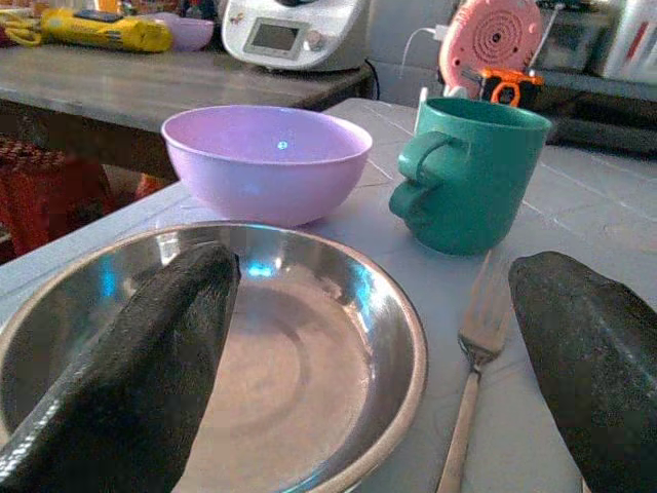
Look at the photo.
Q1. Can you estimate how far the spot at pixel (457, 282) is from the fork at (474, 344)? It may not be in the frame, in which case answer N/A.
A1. It comes to 0.058 m.

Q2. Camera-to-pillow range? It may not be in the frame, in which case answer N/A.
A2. N/A

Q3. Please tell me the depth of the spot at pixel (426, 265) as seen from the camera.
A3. It's 0.277 m away.

